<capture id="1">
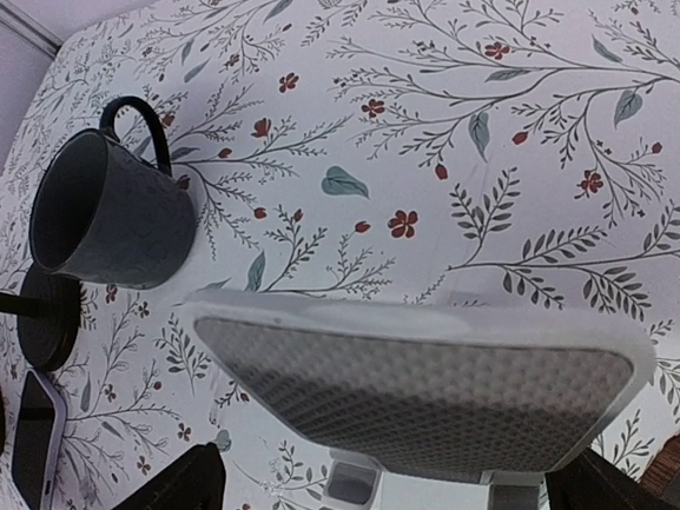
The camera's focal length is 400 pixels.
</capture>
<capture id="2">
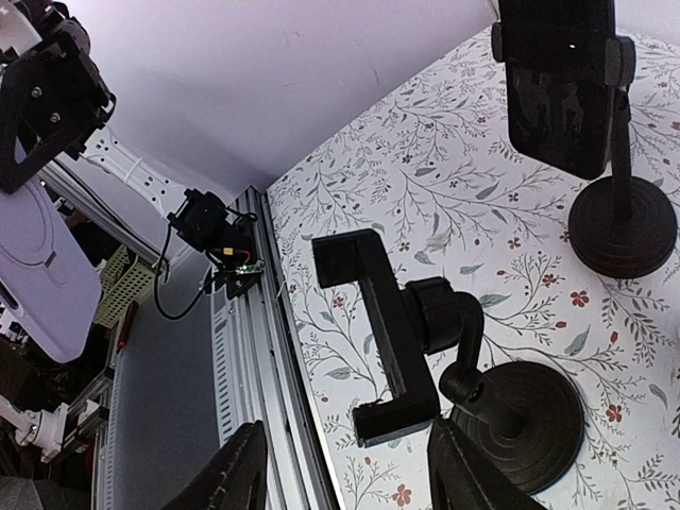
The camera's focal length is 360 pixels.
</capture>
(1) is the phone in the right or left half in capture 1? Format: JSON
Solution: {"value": "left"}
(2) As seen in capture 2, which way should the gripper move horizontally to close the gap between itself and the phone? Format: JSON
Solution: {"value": "right"}
